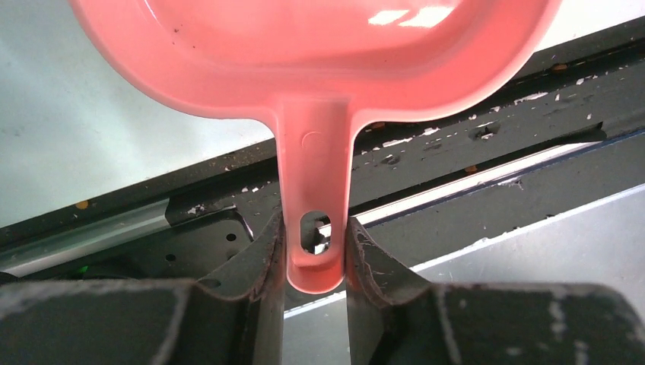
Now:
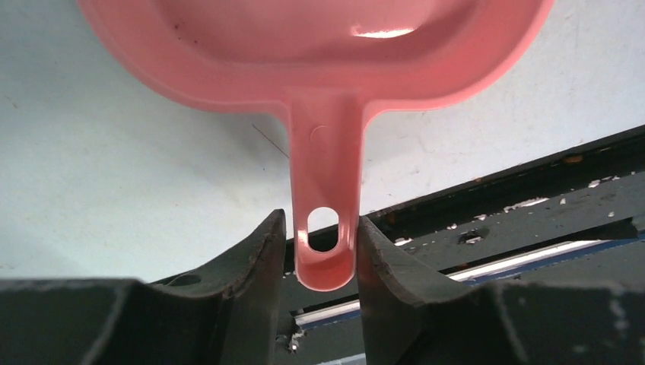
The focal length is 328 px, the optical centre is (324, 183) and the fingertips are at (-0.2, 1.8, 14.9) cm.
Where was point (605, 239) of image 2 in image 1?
[583, 143]
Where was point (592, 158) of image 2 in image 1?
[573, 68]
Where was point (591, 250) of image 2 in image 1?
[574, 154]
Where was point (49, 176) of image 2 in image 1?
out of view
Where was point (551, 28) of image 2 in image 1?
out of view
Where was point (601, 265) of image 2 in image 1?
[579, 171]
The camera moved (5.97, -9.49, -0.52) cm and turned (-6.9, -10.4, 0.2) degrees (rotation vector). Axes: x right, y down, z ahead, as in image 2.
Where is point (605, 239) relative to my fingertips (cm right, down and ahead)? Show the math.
Match in image 1: (583, 143)
Lens distortion: small
With the camera's turn undone = (583, 143) rotated by (6.9, 10.4, -0.2) degrees = (706, 89)
Disparity in y = 89 − 239 = -150 px
Pixels from centre = 89 − 183 = -94 px
Depth = (focal length × move down − pixels from centre × move ahead) / disparity = (328 × (-9.49) − (-94) × (-0.52)) / (-150) = (-3112.72 − 48.88) / (-150) = -3161.6 / (-150) = 21.1 cm
Right of the camera ≈ 18.3 cm
Down from the camera ≈ 3.7 cm
From the fingertips = (right, down, depth) − fingertips = (18.3, 3.7, 21.1) − (-0.2, 1.8, 14.9) = (18.5, 1.9, 6.2) cm
Is that point where the fingertips would close? no
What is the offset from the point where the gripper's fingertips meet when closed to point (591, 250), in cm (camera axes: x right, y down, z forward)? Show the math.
Match in image 1: (574, 154)
Lens distortion: small
With the camera's turn undone = (574, 154) rotated by (6.9, 10.4, -0.2) degrees = (692, 103)
Disparity in y = 103 − 250 = -147 px
Pixels from centre = 103 − 183 = -80 px
Depth = (focal length × move down − pixels from centre × move ahead) / disparity = (328 × (-9.49) − (-80) × (-0.52)) / (-147) = (-3112.72 − 41.6) / (-147) = -3154.32 / (-147) = 21.5 cm
Right of the camera ≈ 17.8 cm
Down from the camera ≈ 4.4 cm
From the fingertips = (right, down, depth) − fingertips = (17.8, 4.4, 21.5) − (-0.2, 1.8, 14.9) = (18.0, 2.6, 6.6) cm
Is that point where the fingertips would close? no
